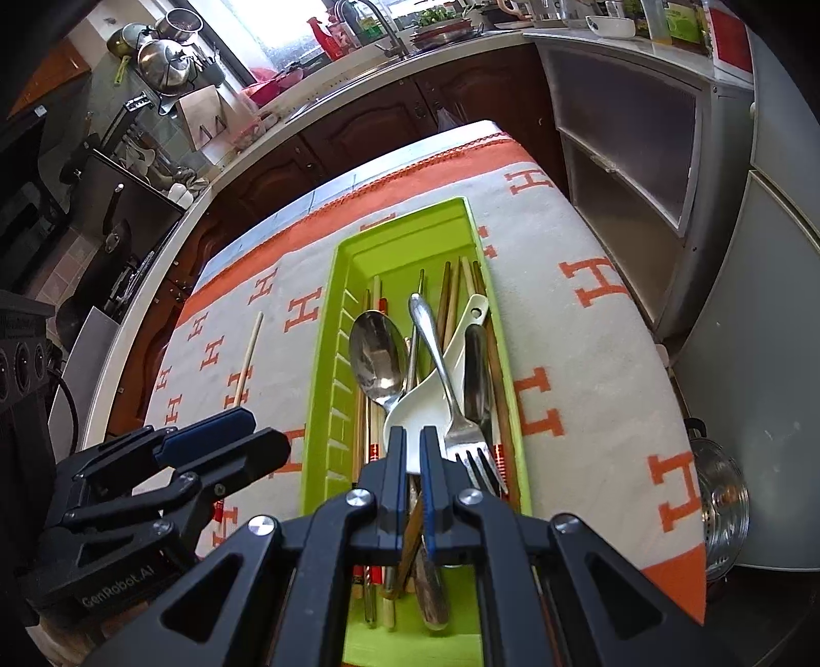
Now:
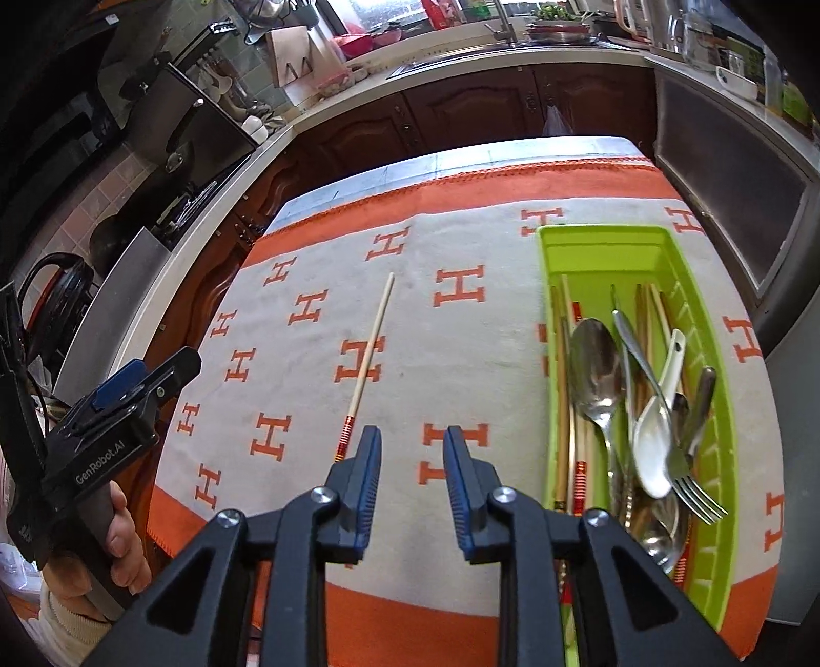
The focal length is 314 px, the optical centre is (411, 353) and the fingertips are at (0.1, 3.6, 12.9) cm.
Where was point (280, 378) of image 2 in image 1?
[195, 414]
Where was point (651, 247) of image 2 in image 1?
[458, 220]
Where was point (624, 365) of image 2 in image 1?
[412, 344]
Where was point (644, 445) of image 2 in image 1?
[424, 419]
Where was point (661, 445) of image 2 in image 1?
[449, 417]
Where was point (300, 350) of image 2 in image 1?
[206, 389]
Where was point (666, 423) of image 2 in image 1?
[448, 394]
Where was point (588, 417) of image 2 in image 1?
[376, 401]
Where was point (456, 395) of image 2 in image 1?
[293, 403]
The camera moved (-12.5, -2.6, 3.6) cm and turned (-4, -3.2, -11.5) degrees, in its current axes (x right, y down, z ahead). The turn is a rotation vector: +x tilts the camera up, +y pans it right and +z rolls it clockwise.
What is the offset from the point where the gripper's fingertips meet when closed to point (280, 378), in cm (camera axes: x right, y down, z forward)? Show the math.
Match in image 1: (195, 414)
Lens distortion: too large to triangulate
Estimated depth ≈ 30.0 cm
Right of the camera ≈ -13.3 cm
Down from the camera ≈ 2.5 cm
From the fingertips = (right, down, depth) − fingertips = (-13.3, 2.5, 30.0) − (0.1, 3.6, 12.9) = (-13.4, -1.1, 17.1) cm
Between the fingers? no
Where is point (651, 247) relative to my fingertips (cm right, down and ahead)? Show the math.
Match in image 1: (458, 220)
Lens distortion: too large to triangulate
Estimated depth ≈ 19.0 cm
Right of the camera ≈ 19.7 cm
Down from the camera ≈ -8.7 cm
From the fingertips = (right, down, depth) − fingertips = (19.7, -8.7, 19.0) − (0.1, 3.6, 12.9) = (19.6, -12.3, 6.1) cm
Between the fingers? no
